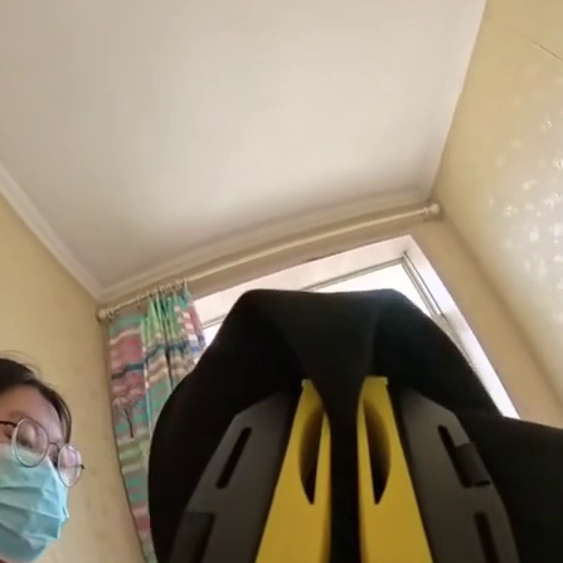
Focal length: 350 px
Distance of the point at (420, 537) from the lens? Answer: The camera is 5.2 cm from the point at (420, 537).
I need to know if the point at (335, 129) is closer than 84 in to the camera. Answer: Yep
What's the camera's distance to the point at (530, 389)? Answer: Its depth is about 142.5 cm.
